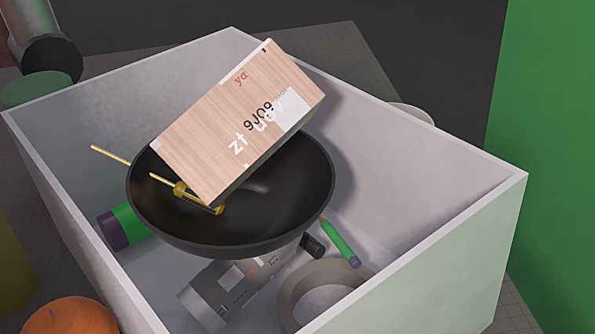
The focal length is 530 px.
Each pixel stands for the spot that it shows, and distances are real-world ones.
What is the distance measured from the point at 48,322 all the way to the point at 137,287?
4.74 inches

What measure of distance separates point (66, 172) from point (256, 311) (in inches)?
9.86

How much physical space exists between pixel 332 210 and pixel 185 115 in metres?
0.254

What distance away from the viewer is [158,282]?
21.20 inches

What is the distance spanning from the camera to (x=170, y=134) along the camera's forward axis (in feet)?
1.303

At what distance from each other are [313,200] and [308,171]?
0.116ft

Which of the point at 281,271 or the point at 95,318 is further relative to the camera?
the point at 281,271

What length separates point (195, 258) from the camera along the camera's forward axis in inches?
22.06

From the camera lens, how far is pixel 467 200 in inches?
16.67

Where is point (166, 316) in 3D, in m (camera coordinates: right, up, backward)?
(-0.124, -0.142, -0.504)

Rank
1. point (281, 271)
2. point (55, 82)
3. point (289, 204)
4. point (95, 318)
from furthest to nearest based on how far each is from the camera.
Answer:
point (55, 82) > point (281, 271) > point (289, 204) > point (95, 318)

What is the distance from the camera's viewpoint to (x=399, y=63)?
7.428 ft

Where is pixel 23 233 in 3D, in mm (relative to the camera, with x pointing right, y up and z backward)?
(-318, -78, -617)

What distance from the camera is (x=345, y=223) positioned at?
58.5 cm

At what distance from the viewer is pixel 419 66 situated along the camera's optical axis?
2228mm

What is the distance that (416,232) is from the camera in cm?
49.6

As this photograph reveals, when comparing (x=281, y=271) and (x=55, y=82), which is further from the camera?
(x=55, y=82)

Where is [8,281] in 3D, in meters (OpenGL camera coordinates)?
(-0.275, -0.109, -0.507)

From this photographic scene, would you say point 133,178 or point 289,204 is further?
point 289,204

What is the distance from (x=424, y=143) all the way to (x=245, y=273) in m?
0.188

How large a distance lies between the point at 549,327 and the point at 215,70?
0.894 metres

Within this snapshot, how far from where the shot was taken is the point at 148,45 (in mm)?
2613

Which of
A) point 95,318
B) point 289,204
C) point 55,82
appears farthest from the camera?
point 55,82
